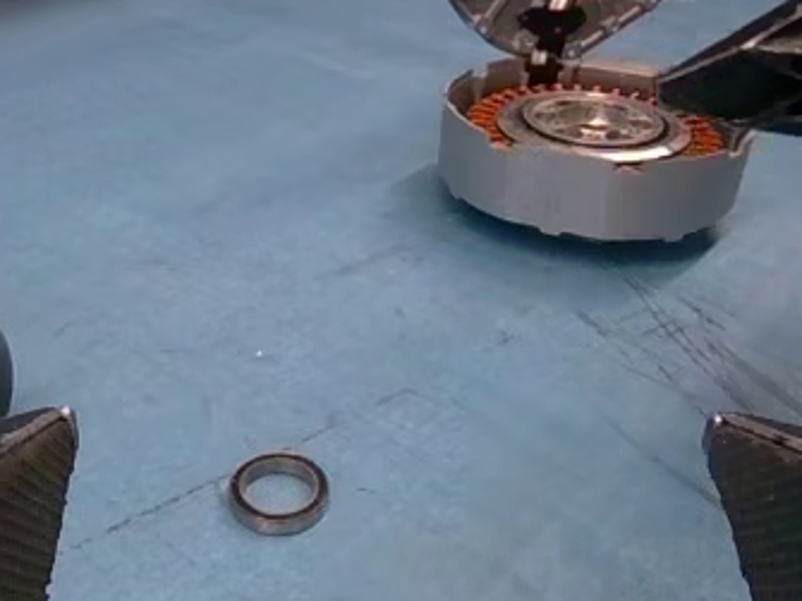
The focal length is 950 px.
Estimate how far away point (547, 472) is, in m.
0.20
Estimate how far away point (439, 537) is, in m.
0.19
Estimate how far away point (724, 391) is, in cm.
22.9
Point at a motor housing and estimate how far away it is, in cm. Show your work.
Pixel: (590, 159)
Edge pixels: (442, 135), (741, 177)
Span in the image = sqrt((741 - 442)^2 + (177 - 135)^2) = 302 px
Real span ≈ 8.8 cm
Distance = focal length * real span / span in the image = 950 * 8.8 / 302 = 27.7 cm
